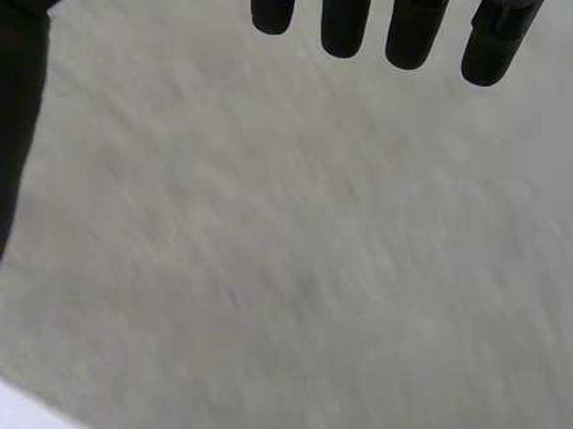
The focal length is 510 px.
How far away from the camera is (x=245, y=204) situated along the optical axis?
0.561 metres

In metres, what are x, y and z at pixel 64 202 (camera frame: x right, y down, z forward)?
(-0.229, -0.013, 0.510)

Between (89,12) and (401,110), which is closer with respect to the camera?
(89,12)

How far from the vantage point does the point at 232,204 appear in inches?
21.92

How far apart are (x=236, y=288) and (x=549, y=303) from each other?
1.346ft

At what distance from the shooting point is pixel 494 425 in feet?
2.221

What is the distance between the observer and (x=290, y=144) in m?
0.567

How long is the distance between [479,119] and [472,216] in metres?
0.115

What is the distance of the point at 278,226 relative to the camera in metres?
0.573

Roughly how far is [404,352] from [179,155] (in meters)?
0.359

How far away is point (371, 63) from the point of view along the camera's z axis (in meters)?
0.581

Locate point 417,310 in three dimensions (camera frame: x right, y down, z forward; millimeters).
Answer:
(158, 118, 629)

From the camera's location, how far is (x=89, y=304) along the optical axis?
52.8 cm

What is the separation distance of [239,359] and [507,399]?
1.197 feet

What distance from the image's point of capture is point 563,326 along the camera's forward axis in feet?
2.250

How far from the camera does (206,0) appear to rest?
528 millimetres

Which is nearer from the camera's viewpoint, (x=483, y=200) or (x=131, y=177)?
(x=131, y=177)

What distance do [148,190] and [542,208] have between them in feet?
1.578

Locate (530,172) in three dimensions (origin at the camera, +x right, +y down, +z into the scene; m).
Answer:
(0.298, -0.051, 0.648)

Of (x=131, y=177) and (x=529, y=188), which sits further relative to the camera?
(x=529, y=188)

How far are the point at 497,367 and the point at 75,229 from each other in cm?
54.5
